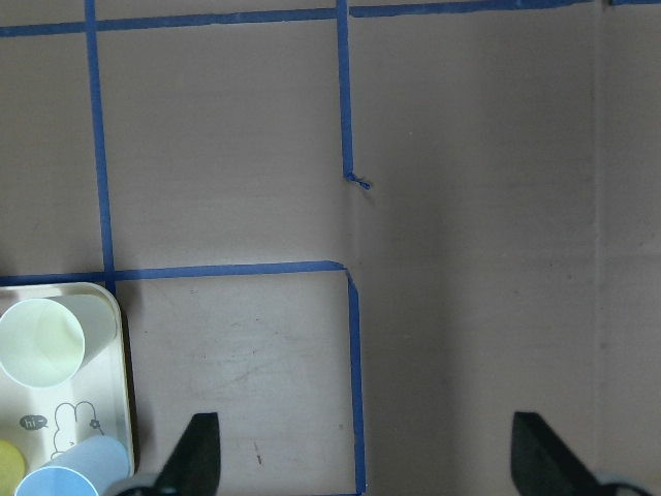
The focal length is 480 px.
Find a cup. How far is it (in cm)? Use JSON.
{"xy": [52, 336], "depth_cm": 47.7}
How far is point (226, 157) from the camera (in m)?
0.464
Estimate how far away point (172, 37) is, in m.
0.456
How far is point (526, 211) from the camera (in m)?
0.464
